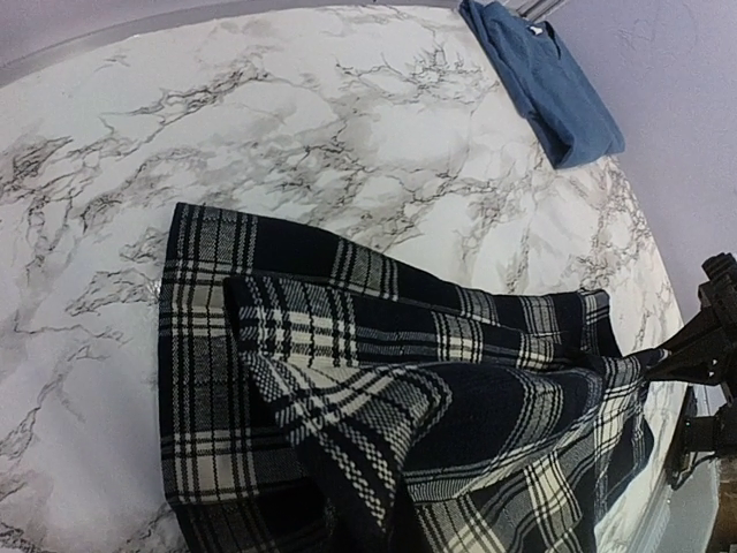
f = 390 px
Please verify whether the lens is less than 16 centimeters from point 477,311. no
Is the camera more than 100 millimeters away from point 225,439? yes
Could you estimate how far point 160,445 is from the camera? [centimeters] The camera is 16.3 centimeters from point 160,445.
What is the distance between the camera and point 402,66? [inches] It's roughly 12.4 inches from the lens.
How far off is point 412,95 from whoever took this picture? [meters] The camera is 0.311 meters from point 412,95.
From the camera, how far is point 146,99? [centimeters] I'd say 19.4 centimeters.
